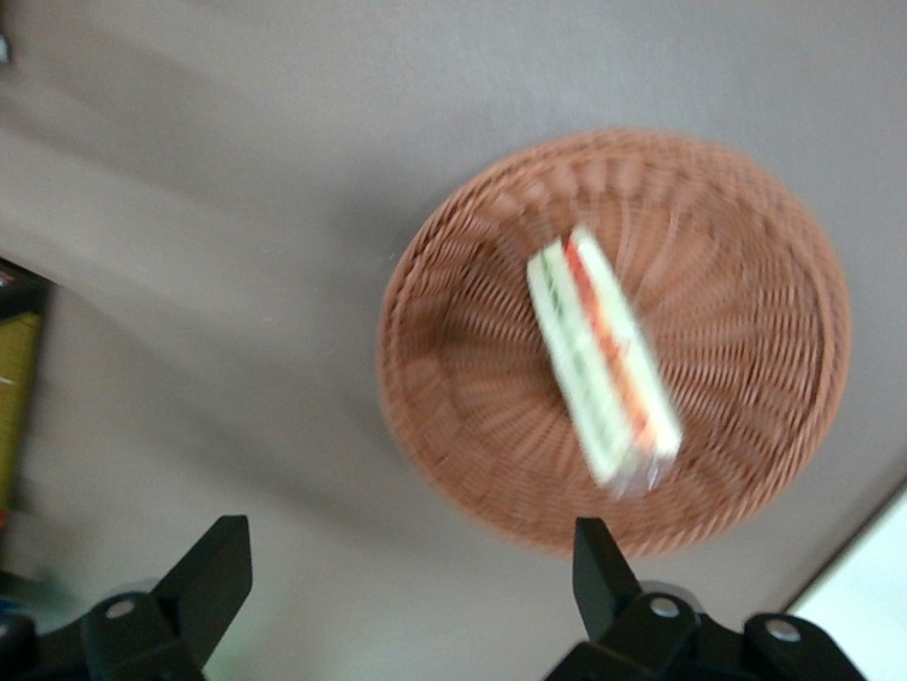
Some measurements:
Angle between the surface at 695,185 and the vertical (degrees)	28
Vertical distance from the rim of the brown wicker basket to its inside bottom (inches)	1.8
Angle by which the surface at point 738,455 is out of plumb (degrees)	30
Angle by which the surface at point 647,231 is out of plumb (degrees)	88
